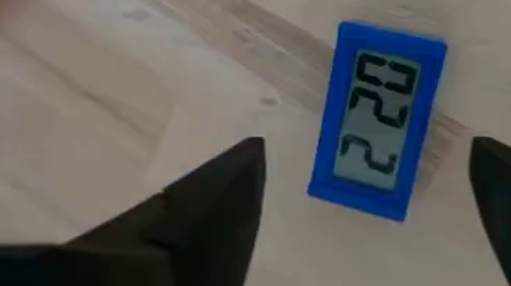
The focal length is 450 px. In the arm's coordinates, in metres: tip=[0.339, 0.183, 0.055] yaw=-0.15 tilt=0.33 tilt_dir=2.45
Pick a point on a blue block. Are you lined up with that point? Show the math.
Blue block: at (378, 119)
Going straight down, the gripper lands at: (391, 115)
Error right in the picture ~ -0.004 m
Error up in the picture ~ -0.002 m
Picture right, in the arm's axes = (cos(yaw), sin(yaw)) = (cos(-0.15), sin(-0.15)) = (0.989, -0.149)
Picture up, in the arm's axes = (-sin(yaw), cos(yaw)) = (0.149, 0.989)
Move = error right * picture right + error up * picture up = -0.004 * (0.989, -0.149) + (-0.002) * (0.149, 0.989) = (-0.004, -0.001) m
Target = tip + move = (0.339, 0.183) + (-0.004, -0.001) = (0.335, 0.182) m
Length of the move = sqrt((-0.004)**2 + (-0.001)**2) = 0.004 m
Lined up (within 0.02 m)? 0.004 < 0.02, so yes
